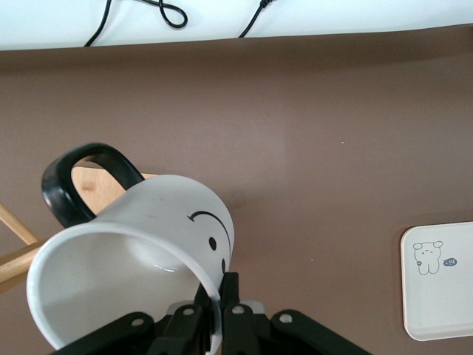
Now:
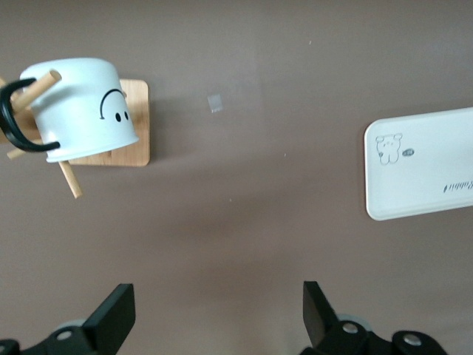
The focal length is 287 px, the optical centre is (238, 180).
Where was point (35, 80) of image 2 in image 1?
moved
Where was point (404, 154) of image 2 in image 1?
[446, 264]
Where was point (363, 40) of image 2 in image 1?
[398, 142]
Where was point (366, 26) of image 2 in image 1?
[401, 128]
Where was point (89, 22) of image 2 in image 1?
[112, 113]
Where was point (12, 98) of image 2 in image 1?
moved
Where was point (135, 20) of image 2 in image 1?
[161, 113]
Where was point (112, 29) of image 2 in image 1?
[136, 120]
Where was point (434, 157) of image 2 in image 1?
out of view
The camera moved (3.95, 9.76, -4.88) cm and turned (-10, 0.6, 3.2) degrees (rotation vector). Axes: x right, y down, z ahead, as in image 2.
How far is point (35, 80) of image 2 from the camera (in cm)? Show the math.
In image 1: it moved, so can't triangulate
Estimated depth ≈ 23.8 cm
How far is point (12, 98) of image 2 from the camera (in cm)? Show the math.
In image 1: it moved, so can't triangulate
Estimated depth ≈ 24.8 cm
